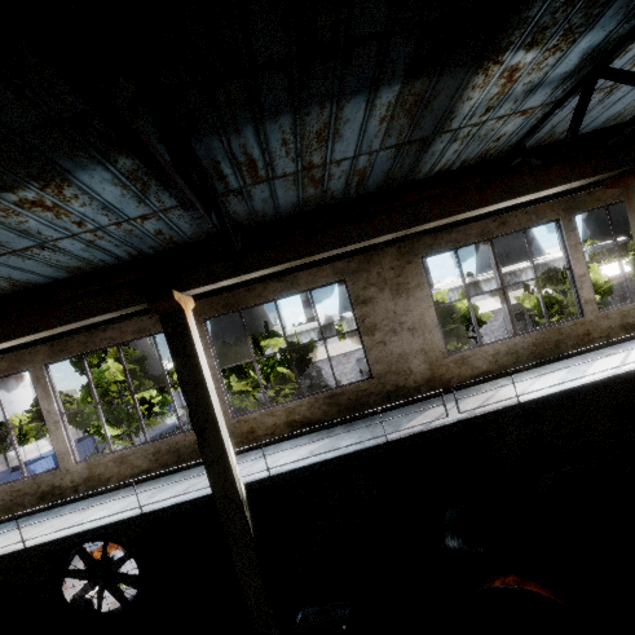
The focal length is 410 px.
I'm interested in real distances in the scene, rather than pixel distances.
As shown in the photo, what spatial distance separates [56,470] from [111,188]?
752cm

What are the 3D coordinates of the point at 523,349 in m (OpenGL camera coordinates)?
(5.30, -0.87, -10.61)

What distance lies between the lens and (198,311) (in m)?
10.4

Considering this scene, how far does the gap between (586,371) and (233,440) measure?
8.31 m

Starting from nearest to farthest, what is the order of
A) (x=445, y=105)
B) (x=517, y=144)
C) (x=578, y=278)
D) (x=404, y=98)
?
(x=404, y=98) < (x=445, y=105) < (x=517, y=144) < (x=578, y=278)

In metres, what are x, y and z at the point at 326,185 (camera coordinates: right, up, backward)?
(0.21, 2.85, -9.40)

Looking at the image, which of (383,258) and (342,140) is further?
(383,258)

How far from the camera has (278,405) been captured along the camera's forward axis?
1040cm

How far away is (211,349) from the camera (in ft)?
34.2

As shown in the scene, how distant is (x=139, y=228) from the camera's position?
8703 mm

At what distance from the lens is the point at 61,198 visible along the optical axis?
22.0 feet

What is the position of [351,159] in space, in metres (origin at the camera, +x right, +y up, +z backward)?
(0.67, 3.05, -8.44)

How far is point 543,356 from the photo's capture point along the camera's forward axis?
10.6 meters

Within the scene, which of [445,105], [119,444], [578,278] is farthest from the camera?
[119,444]

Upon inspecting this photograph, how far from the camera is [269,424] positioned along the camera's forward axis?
1030cm

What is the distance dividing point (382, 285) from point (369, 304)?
589 mm

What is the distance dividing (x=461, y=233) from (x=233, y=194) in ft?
19.0

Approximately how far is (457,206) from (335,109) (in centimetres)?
273

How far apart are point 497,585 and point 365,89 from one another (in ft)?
25.6

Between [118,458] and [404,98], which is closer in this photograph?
[404,98]

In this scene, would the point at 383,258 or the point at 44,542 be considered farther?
the point at 383,258

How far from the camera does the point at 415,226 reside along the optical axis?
7573 mm

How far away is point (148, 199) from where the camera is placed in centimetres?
760
